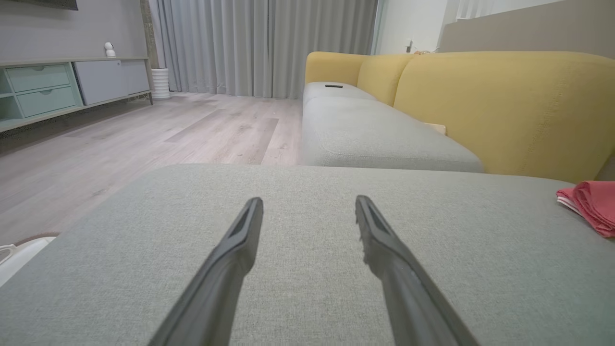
Which is nearer to us in this shot, the spot at column 152, row 114 or the low cabinet at column 48, row 91?
A. the low cabinet at column 48, row 91 B. the spot at column 152, row 114
=> A. the low cabinet at column 48, row 91
Is the spot at column 418, row 18 or is the spot at column 445, row 179 the farther one from the camera?
A. the spot at column 418, row 18 B. the spot at column 445, row 179
=> A. the spot at column 418, row 18
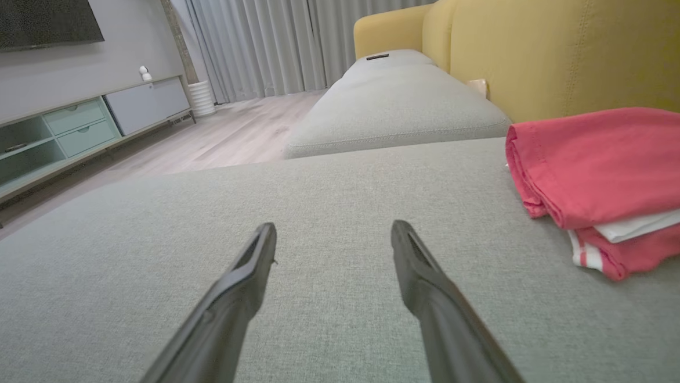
Which is nearer to us in this shot, the wall-mounted television at column 22, row 10 or the spot at column 186, row 216?
A. the spot at column 186, row 216 B. the wall-mounted television at column 22, row 10
=> A. the spot at column 186, row 216
Is the spot at column 253, row 0 or is the spot at column 421, row 205 the farther one from the camera?
A. the spot at column 253, row 0 B. the spot at column 421, row 205
=> A. the spot at column 253, row 0
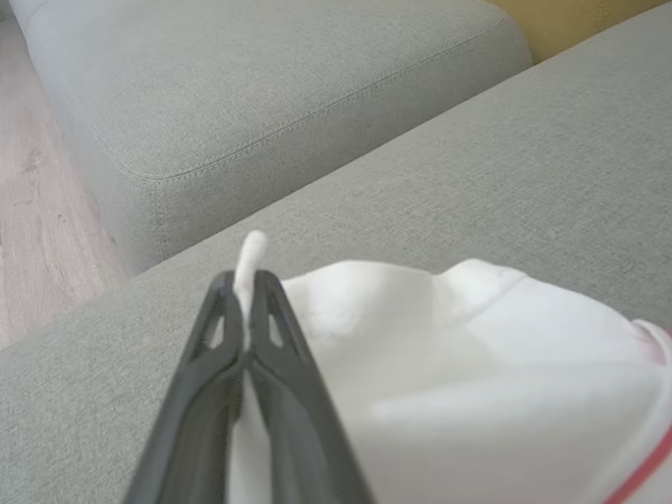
Which is nearer to us in this shot, the spot at column 671, row 138 or the spot at column 282, row 133?
A. the spot at column 671, row 138 B. the spot at column 282, row 133
=> A. the spot at column 671, row 138
Is the spot at column 199, row 1 or is the spot at column 237, row 119 the farther one from the camera?
A. the spot at column 199, row 1 B. the spot at column 237, row 119
=> A. the spot at column 199, row 1
